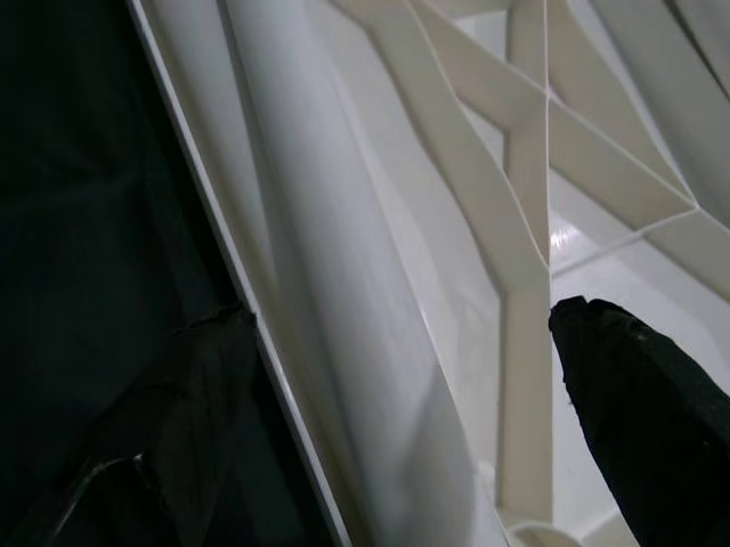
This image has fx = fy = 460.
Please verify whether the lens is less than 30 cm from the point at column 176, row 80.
Yes
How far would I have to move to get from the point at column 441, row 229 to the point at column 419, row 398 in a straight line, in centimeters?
~9.3 cm
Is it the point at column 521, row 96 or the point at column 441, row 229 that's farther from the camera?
The point at column 521, row 96
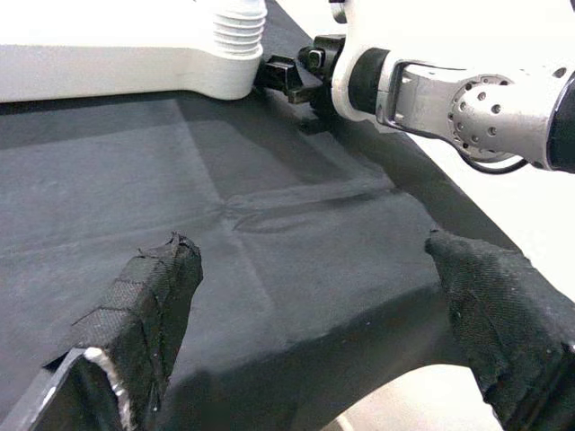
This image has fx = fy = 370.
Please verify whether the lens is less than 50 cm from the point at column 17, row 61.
Yes
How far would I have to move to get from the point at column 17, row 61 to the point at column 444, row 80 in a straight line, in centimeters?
~26.0 cm
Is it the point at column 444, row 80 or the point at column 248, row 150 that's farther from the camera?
The point at column 248, row 150
